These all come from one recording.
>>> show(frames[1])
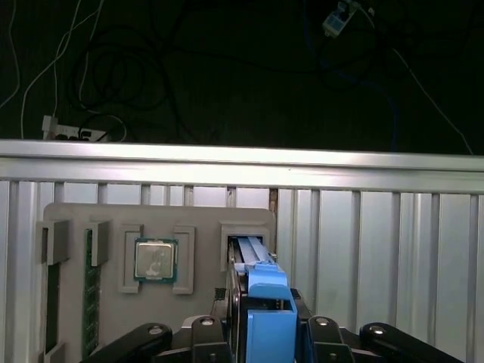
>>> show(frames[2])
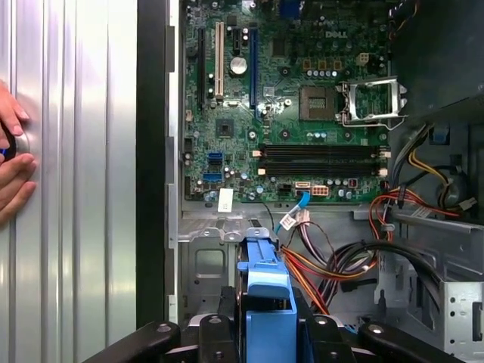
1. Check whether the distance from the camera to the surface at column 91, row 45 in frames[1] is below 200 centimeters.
yes
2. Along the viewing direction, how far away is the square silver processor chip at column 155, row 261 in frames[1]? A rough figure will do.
26 centimeters
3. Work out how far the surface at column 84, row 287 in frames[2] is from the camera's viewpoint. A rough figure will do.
37 centimeters
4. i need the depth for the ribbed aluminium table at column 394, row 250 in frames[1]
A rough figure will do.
29 centimeters
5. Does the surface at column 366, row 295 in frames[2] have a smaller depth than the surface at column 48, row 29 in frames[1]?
yes
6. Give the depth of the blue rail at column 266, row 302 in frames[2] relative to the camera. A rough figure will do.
13 centimeters
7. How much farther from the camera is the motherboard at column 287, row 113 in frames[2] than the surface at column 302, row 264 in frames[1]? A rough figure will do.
7 centimeters
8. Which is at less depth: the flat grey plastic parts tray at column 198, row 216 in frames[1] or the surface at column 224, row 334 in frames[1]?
the surface at column 224, row 334 in frames[1]
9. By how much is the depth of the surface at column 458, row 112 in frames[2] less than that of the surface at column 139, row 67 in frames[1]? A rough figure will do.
80 centimeters
